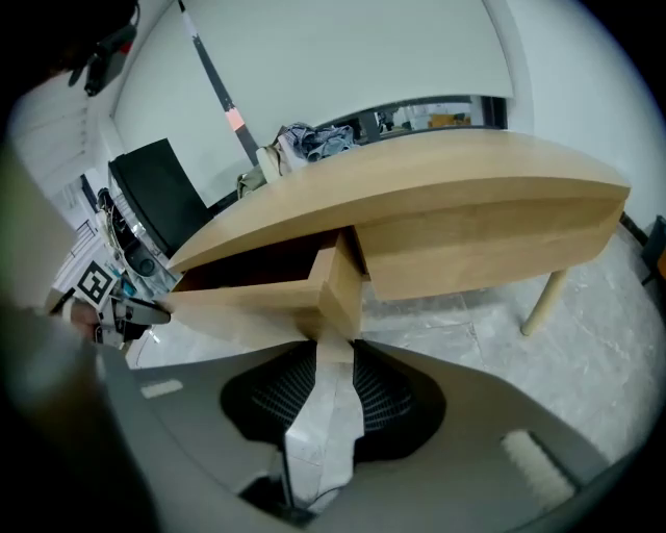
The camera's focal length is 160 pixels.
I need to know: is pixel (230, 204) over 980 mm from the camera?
yes
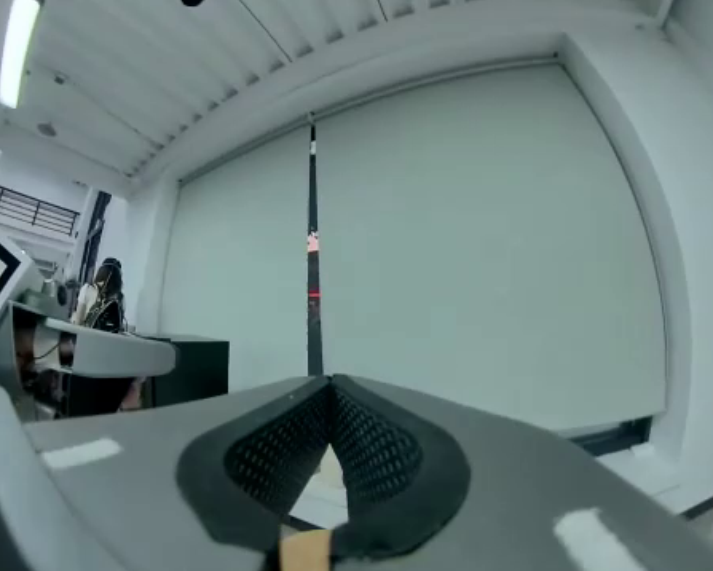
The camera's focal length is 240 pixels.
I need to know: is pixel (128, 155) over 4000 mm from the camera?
no
